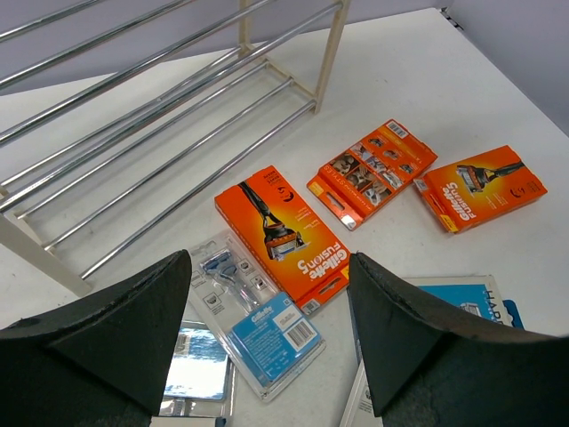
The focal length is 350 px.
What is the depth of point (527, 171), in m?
0.55
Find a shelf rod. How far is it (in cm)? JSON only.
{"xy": [200, 187], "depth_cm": 49.1}
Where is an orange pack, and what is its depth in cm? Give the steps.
Pixel: (297, 249)
Edges: (239, 183), (335, 293)
Apparent size = √((335 - 239)² + (293 - 183)²) = 146 px
True size ≈ 19.3 cm
Depth = focal length · true size / apparent size = 350 · 19.3 / 146 = 46.3 cm
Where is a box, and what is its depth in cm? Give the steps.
Pixel: (354, 184)
Edges: (352, 146), (393, 197)
Apparent size = √((393 - 352)² + (197 - 146)²) = 65 px
True size ≈ 10.0 cm
Depth = focal length · true size / apparent size = 350 · 10.0 / 65 = 53.8 cm
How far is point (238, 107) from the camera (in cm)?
58.1
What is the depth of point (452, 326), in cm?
7.2
